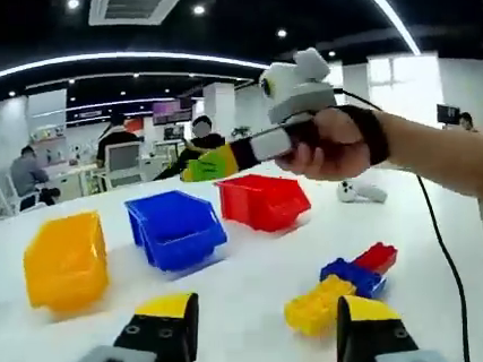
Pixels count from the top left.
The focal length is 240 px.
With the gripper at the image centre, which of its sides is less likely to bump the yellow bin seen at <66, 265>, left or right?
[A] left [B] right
B

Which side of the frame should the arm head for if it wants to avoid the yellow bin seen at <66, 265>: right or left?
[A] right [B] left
A

